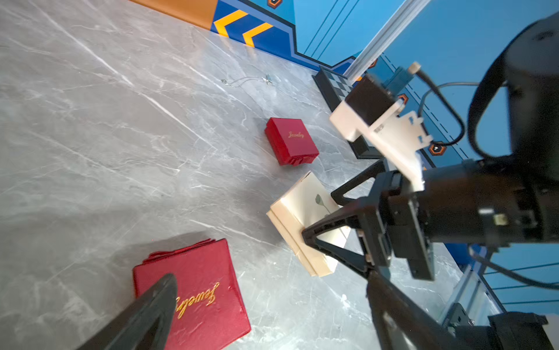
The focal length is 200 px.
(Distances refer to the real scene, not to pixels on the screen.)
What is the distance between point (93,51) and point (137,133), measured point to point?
14.6cm
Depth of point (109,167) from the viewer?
22.4cm
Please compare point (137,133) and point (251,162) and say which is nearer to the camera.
Point (137,133)
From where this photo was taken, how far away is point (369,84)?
15.3cm
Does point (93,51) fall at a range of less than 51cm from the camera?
Yes
